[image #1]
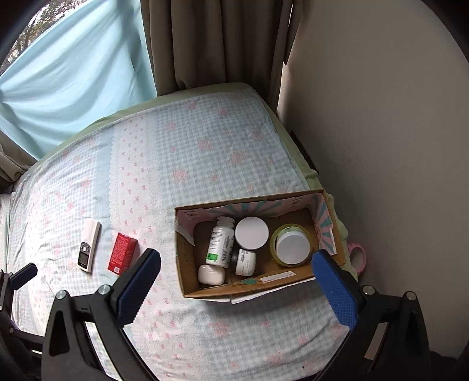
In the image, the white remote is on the left.
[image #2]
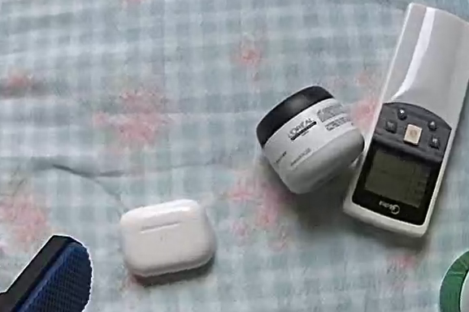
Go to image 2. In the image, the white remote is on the right.
